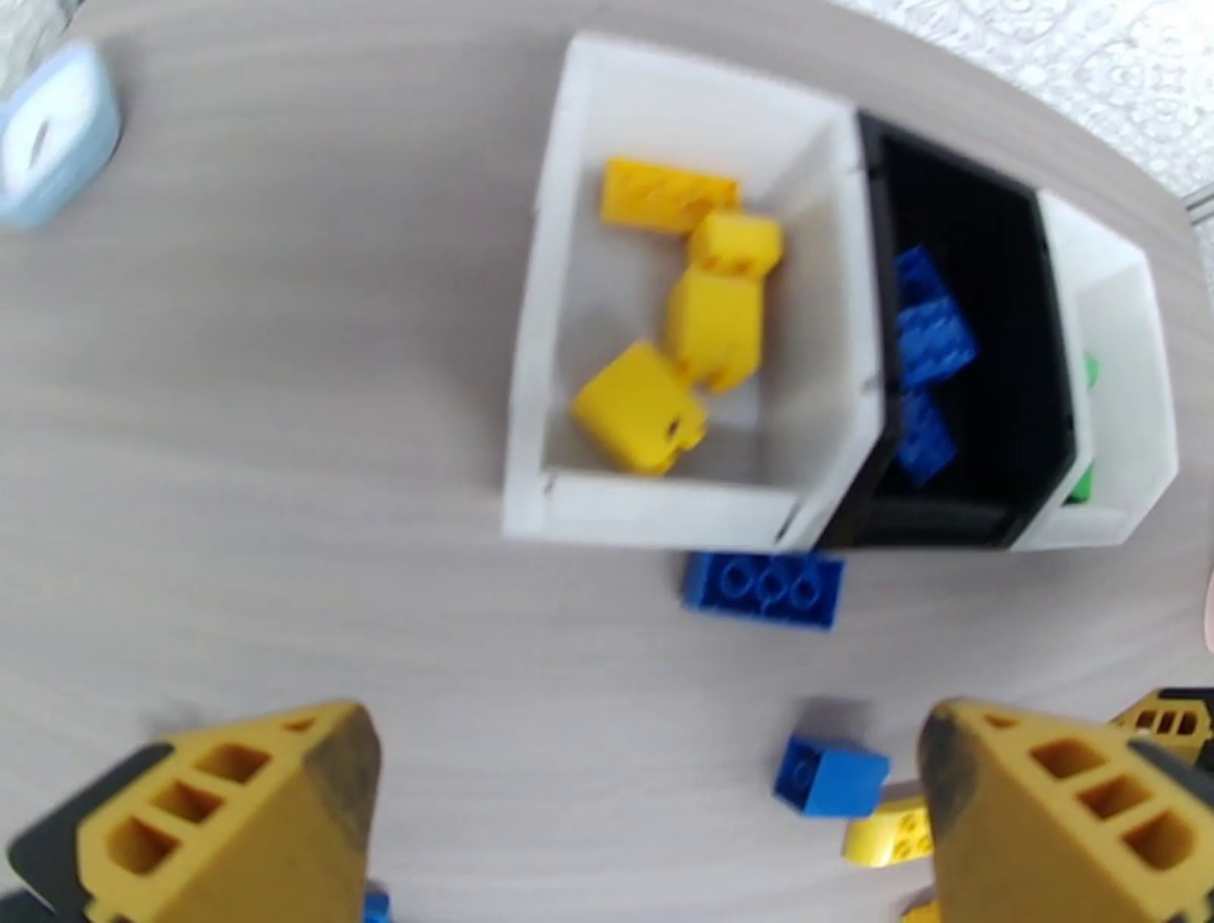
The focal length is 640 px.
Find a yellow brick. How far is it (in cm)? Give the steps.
Pixel: (638, 409)
Edge pixels: (603, 368), (679, 453)
Apparent size = sqrt((679 - 603)^2 + (453 - 368)^2) = 114 px
Real size ≈ 4.2 cm
Distance from the camera = focal length * real size / apparent size = 640 * 4.2 / 114 = 23.6 cm
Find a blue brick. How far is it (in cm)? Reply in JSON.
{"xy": [768, 588], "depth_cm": 25.6}
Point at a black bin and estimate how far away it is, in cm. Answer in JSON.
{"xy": [976, 219], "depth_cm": 28.2}
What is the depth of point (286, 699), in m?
0.214
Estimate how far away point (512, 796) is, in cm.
23.0
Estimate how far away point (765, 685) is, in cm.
26.5
